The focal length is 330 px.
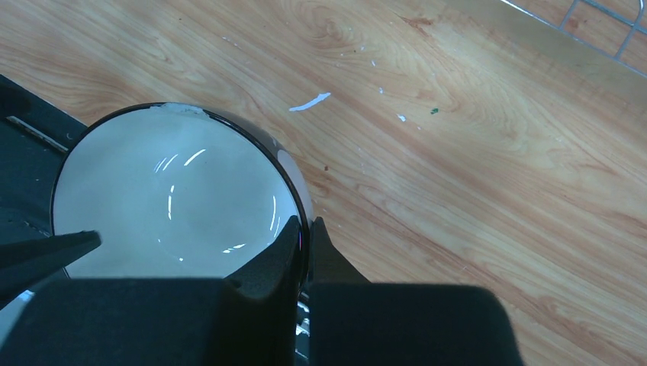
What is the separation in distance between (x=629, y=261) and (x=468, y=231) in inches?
5.09

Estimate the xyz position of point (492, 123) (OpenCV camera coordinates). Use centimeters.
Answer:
(13.2, -4.4, 24.9)

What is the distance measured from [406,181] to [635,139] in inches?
6.88

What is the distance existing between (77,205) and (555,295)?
1.086 feet

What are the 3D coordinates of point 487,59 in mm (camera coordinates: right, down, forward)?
(125, -91, 244)

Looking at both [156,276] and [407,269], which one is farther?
[407,269]

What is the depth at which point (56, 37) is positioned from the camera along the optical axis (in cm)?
25.7

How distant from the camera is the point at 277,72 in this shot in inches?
9.93

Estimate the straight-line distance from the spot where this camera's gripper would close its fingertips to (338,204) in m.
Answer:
0.115

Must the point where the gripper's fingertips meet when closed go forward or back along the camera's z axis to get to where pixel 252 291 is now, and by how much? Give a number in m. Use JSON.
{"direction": "back", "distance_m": 0.079}

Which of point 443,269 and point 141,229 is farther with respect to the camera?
point 443,269

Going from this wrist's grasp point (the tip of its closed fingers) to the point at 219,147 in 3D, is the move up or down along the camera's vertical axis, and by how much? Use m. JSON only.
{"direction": "up", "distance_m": 0.036}

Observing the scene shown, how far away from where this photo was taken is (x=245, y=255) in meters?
0.173

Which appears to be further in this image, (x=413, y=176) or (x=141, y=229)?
(x=413, y=176)

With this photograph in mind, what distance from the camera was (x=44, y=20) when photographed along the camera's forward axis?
255 mm

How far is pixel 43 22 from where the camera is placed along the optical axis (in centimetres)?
25.6

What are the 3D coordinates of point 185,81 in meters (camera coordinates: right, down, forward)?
(-0.106, -0.078, 0.256)

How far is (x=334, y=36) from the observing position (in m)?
0.247

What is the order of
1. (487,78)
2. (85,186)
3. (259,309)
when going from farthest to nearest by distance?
1. (487,78)
2. (85,186)
3. (259,309)

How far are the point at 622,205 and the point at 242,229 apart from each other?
0.287m

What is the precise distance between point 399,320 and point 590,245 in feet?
1.012

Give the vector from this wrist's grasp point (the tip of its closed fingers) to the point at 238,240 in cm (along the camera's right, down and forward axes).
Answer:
(-3.8, 1.2, 2.5)

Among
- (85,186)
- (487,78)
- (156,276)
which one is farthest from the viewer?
(487,78)

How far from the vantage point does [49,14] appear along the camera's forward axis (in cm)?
25.5

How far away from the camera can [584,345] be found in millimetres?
267

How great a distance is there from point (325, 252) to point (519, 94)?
22.6cm

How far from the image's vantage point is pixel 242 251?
0.570 ft
